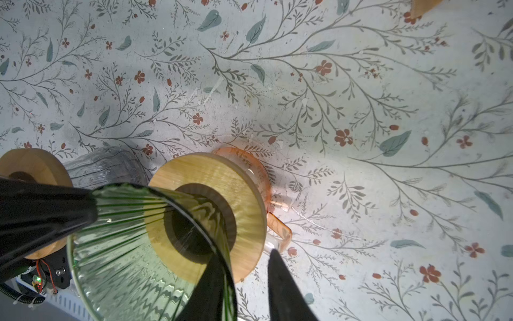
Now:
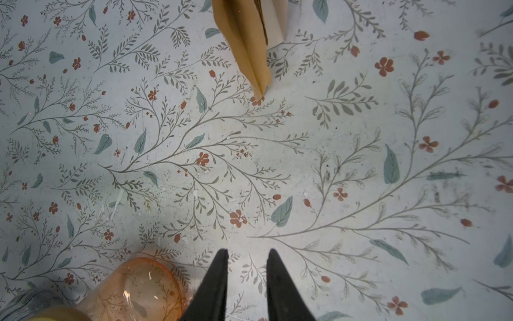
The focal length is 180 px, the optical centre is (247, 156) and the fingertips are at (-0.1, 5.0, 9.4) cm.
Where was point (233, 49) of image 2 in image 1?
out of view
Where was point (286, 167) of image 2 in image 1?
[416, 100]
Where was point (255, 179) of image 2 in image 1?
[376, 104]
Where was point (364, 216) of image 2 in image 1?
[480, 168]
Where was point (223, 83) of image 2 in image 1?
out of view
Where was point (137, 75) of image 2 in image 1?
out of view
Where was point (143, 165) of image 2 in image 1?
[252, 56]
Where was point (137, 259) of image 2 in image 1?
[228, 148]
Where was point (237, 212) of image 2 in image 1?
[345, 132]
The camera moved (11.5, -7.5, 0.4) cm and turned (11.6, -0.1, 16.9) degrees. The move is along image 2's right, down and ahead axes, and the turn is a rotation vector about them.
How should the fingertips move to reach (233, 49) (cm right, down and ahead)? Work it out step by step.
In image 1: out of view, so can't triangulate
Estimated depth ~ 16.2 cm
Right of the camera ~ -1.2 cm
Down from the camera ~ -9.0 cm
From the fingertips = (right, down, depth) - fingertips = (-1.2, -9.0, 16.2) - (-0.1, 5.0, 9.4) = (-1.1, -14.0, 6.8) cm
Between the fingers? no
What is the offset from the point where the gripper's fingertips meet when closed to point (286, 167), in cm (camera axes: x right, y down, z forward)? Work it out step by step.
In image 1: (416, 100)
Lens distortion: small
Without the rotation = (416, 100) rotated by (-11.6, 0.1, -16.9) degrees = (389, 95)
Parallax in x = 389 - 286 = 103 px
Pixels from centre = 389 - 247 = 142 px
Depth = (focal length * move right - pixels from centre * move ahead) / parallax = (180 * 11.5 - 142 * 0.4) / 103 = (2070 - 56.8) / 103 = 2013.2 / 103 = 19.5 cm
Right of the camera = (x - centre x) * depth / focal length = (286 - 247) * 19.5 / 180 = 4.2 cm
Down from the camera = (y - centre y) * depth / focal length = (167 - 156) * 19.5 / 180 = 1.2 cm
From the fingertips = (right, down, depth) - fingertips = (4.2, 1.2, 19.5) - (-0.1, 5.0, 9.4) = (4.3, -3.8, 10.1) cm
Between the fingers? no
